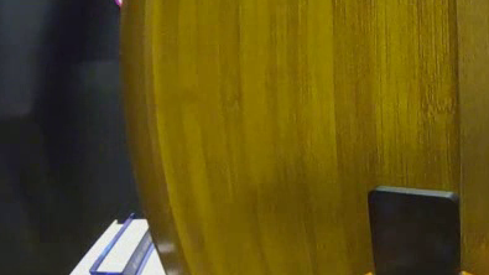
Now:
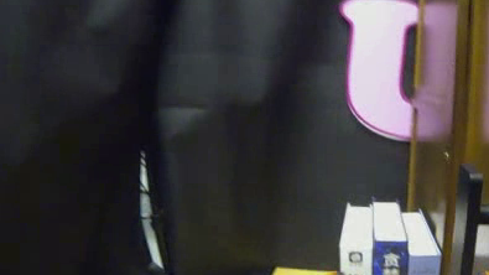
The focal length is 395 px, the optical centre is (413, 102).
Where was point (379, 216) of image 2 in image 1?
[123, 238]
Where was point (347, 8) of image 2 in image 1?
out of view
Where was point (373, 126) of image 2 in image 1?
hidden
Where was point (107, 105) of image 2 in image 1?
out of view
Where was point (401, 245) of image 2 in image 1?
out of view
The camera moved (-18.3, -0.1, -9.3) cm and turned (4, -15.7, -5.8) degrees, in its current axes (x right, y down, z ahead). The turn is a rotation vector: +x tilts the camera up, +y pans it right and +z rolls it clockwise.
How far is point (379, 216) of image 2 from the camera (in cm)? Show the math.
In image 1: (123, 238)
Lens distortion: too large to triangulate
Depth by eye: about 46.5 cm
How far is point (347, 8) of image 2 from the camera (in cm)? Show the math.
In image 1: out of view, so can't triangulate
Depth by eye: about 68.3 cm
